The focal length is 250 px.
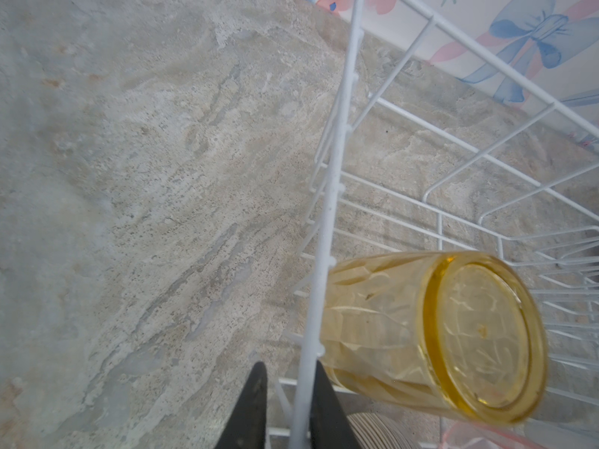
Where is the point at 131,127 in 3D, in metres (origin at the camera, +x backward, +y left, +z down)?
(-0.182, 0.124, -0.067)

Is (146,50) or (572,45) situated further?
(572,45)

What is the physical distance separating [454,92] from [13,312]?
48.3 cm

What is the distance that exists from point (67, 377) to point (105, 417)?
0.030 metres

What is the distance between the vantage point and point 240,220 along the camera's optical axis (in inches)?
7.65

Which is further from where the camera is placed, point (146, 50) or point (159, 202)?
point (146, 50)

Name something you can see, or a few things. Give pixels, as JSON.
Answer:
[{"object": "white wire dish rack", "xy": [338, 155]}]

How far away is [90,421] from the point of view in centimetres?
13.1

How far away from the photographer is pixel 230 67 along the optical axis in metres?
0.229

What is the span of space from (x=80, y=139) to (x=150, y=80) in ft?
0.224

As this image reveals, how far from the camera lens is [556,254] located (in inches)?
13.62

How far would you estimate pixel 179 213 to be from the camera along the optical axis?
0.178 metres

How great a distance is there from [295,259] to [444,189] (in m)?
0.201

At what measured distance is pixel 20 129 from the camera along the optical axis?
155 millimetres

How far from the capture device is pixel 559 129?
1.590 feet

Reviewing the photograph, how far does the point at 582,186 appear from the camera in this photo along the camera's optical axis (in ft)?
1.390

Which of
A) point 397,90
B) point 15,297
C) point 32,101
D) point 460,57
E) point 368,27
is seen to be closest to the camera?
point 15,297

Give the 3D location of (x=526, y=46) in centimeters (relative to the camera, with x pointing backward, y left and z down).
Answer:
(-36.2, -30.5, -22.4)
